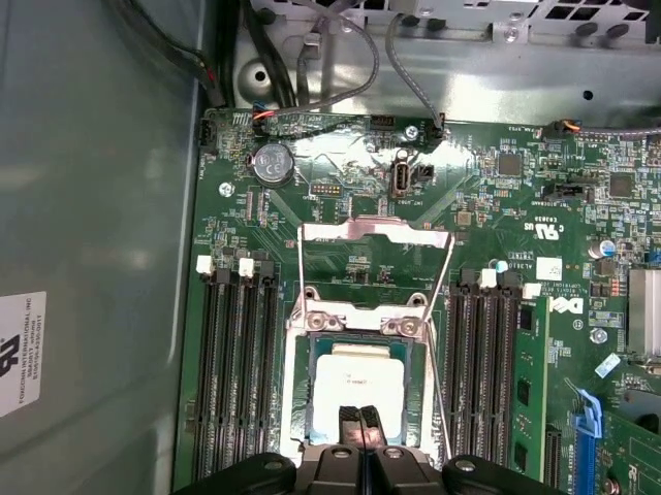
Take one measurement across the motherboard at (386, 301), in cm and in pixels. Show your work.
Physical span ≈ 23.1 cm
Edge pixels: (188, 298), (654, 306)
Span in the image = √((654 − 188)² + (306 − 298)²) = 466 px
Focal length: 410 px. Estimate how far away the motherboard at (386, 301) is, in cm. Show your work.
Distance from the camera = focal length × physical span / span in the image = 410 × 23.1 / 466 = 20.3 cm
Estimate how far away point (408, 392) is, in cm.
20.4
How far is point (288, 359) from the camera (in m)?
0.207
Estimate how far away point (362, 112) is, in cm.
22.8
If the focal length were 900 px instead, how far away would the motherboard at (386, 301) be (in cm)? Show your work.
Distance from the camera = focal length × physical span / span in the image = 900 × 23.1 / 466 = 44.6 cm
